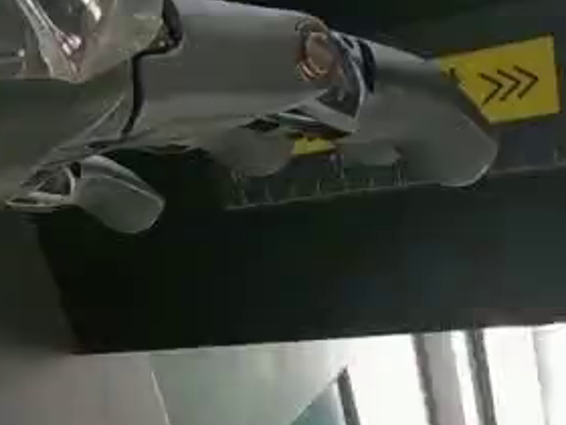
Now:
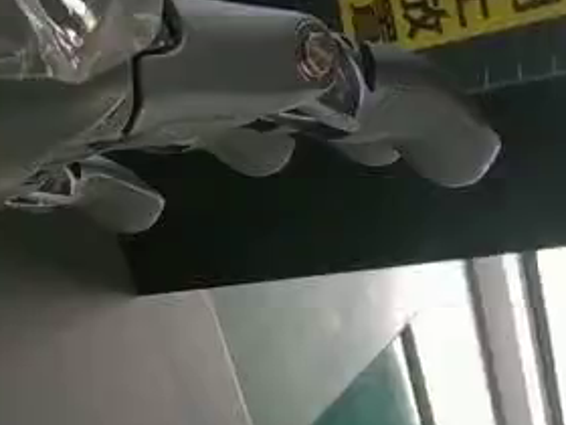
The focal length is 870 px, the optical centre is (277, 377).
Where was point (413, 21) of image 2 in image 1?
hidden
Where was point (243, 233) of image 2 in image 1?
[181, 300]
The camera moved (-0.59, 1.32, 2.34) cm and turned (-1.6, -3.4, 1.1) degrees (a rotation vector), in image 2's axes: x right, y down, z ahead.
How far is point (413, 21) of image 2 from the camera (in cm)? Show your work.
In image 1: hidden, so can't triangulate
Depth ≈ 25.2 cm
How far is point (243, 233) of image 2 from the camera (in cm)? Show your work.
In image 1: (181, 300)
Lens distortion: small
With the camera's turn undone = (181, 300) rotated by (1.6, 3.4, -1.1) degrees = (231, 277)
Parallax in y = 277 - 233 = 44 px
Pixels from centre = 277 - 377 = -100 px
Depth = (focal length · move down - pixels from centre · move ahead) / parallax = (870 · 1.32 - (-100) · 2.34) / 44 = (1148.4 - (-234)) / 44 = 1382.4 / 44 = 31.4 cm
